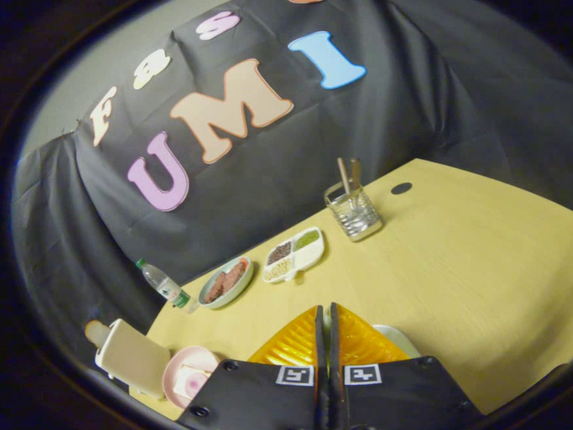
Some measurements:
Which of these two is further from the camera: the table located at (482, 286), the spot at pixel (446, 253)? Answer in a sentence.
The more distant is the spot at pixel (446, 253).
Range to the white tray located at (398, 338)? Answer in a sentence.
Its depth is about 0.157 metres.
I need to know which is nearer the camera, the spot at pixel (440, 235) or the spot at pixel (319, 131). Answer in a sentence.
The spot at pixel (440, 235) is closer.
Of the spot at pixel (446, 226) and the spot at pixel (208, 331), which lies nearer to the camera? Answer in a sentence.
Pretty sure it's the spot at pixel (446, 226).
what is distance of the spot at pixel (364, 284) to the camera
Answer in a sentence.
The camera is 0.282 metres from the spot at pixel (364, 284).
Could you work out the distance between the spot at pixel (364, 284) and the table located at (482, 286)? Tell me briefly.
Looks like 0.169 metres.
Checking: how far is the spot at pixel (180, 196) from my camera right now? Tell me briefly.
0.794 metres.
